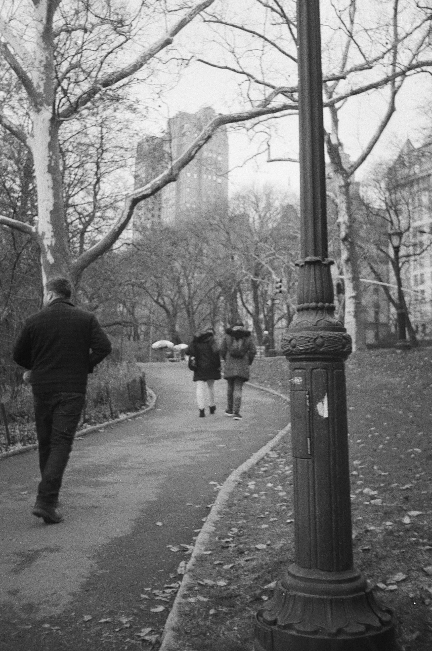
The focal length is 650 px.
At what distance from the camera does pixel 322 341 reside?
3.26 meters

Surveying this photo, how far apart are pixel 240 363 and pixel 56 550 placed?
26.1 feet

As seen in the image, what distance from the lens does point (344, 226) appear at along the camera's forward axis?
86.6 ft

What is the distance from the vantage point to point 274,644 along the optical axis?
2973 millimetres

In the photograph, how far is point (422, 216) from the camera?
7619 cm

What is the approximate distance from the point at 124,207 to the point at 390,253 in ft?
157

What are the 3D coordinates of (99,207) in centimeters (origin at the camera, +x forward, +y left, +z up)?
(2100, 380, 383)

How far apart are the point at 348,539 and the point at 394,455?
225 inches

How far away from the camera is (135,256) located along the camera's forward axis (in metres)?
26.5

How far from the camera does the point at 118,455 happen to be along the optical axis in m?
9.24

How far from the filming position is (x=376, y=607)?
3064 millimetres

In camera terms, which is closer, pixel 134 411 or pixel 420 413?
pixel 420 413

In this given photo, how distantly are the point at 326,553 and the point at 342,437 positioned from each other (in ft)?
1.85

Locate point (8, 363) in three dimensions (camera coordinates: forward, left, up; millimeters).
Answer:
(14602, 4687, -847)

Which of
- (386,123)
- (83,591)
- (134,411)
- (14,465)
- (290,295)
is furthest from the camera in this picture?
(290,295)

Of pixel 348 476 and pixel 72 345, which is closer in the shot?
pixel 348 476

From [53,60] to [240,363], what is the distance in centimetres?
797

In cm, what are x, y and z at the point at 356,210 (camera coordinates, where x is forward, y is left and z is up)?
(4344, -944, 776)

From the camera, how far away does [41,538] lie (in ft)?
16.9

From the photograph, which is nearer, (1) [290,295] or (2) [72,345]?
(2) [72,345]

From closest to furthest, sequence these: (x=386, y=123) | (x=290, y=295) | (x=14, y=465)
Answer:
(x=14, y=465), (x=386, y=123), (x=290, y=295)

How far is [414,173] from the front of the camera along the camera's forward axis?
3819 centimetres

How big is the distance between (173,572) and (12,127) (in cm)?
1341
